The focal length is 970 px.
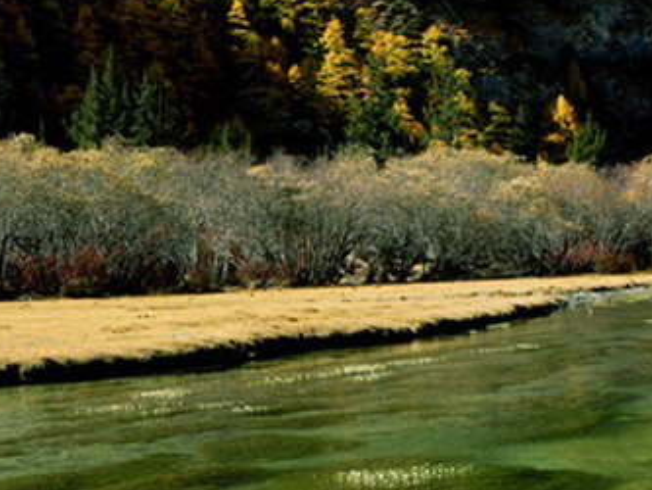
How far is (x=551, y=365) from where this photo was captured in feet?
141

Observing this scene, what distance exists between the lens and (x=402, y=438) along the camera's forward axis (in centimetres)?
2854

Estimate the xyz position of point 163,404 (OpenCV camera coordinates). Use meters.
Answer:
(-5.92, 5.80, 35.63)

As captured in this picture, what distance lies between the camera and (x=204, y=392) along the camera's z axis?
126 feet

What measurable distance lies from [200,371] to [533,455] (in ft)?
72.0

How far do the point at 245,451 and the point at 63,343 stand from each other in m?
21.8

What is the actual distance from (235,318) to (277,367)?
13.9 m

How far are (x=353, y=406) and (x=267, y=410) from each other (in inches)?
117

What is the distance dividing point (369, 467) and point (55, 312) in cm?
4289

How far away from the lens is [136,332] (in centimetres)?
5181

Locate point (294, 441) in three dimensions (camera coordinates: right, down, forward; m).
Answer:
(-0.92, 5.70, 28.53)

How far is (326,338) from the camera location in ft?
174

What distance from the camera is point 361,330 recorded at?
54.8m

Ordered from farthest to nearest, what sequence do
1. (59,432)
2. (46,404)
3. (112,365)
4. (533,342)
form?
(533,342) > (112,365) > (46,404) > (59,432)

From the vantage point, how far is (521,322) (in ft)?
214

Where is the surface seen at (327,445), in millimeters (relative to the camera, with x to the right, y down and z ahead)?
(50, 5650, 27730)

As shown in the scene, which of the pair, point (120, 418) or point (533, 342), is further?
point (533, 342)

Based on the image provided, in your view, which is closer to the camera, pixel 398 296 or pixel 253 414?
pixel 253 414

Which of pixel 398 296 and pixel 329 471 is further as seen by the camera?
pixel 398 296

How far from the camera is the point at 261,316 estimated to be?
59743 millimetres

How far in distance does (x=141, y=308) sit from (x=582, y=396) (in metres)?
39.7

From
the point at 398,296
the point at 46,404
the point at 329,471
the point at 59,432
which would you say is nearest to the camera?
the point at 329,471

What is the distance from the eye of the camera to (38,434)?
30.4 meters
